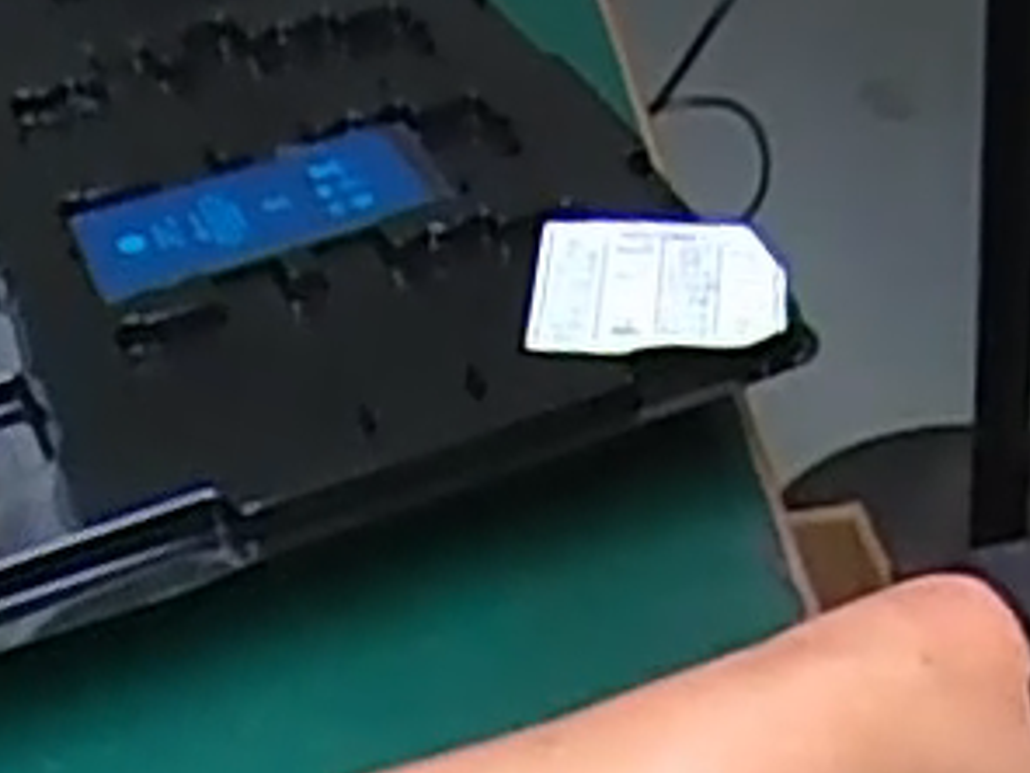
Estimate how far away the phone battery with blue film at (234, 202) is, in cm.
54.1
